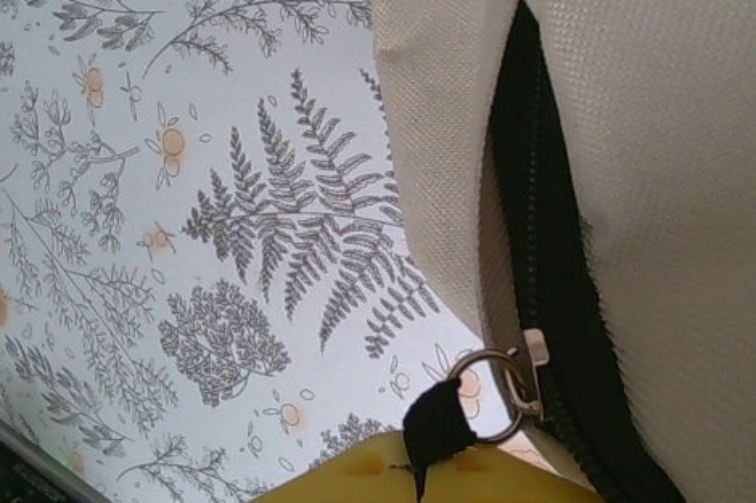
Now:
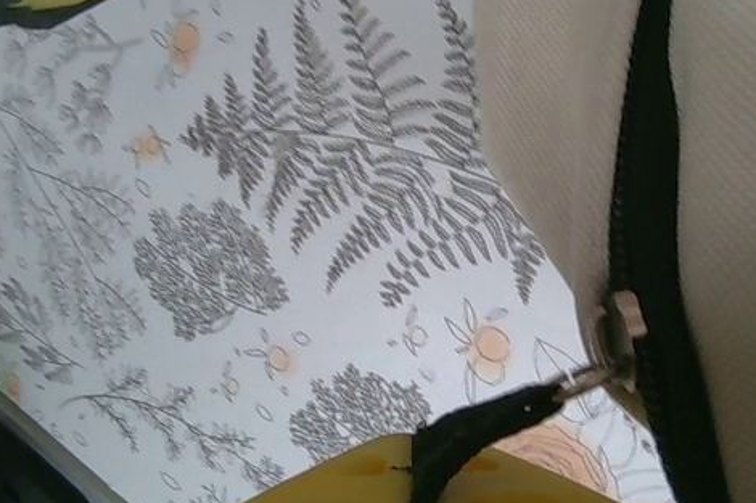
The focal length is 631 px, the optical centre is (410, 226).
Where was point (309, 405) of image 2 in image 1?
[323, 454]
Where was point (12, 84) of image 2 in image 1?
[41, 199]
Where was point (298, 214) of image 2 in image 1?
[287, 285]
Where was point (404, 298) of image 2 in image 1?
[385, 348]
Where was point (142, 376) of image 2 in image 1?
[181, 443]
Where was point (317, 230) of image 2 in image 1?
[305, 297]
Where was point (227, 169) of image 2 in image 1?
[224, 252]
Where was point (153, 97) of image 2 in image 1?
[155, 196]
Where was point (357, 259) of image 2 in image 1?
[342, 319]
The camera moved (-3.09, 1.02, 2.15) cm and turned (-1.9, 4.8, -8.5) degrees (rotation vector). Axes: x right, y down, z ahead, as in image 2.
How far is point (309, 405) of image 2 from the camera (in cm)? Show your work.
In image 1: (323, 454)
Lens distortion: small
Without the rotation = (323, 454) rotated by (1.9, -4.8, 8.5) degrees = (238, 415)
Disparity in x = 238 − 309 = -71 px
Pixels from centre = 238 − 410 = -172 px
Depth = (focal length × move right − pixels from centre × move ahead) / disparity = (631 × (-3.09) − (-172) × 2.15) / (-71) = (-1949.79 − (-369.8)) / (-71) = -1579.99 / (-71) = 22.3 cm
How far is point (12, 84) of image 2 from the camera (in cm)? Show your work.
In image 1: (41, 199)
Lens distortion: small
Without the rotation = (41, 199) rotated by (1.9, -4.8, 8.5) degrees = (-25, 114)
Disparity in x = -25 − 12 = -37 px
Pixels from centre = -25 − 410 = -435 px
Depth = (focal length × move right − pixels from centre × move ahead) / disparity = (631 × (-3.09) − (-435) × 2.15) / (-37) = (-1949.79 − (-935.25)) / (-37) = -1014.54 / (-37) = 27.4 cm
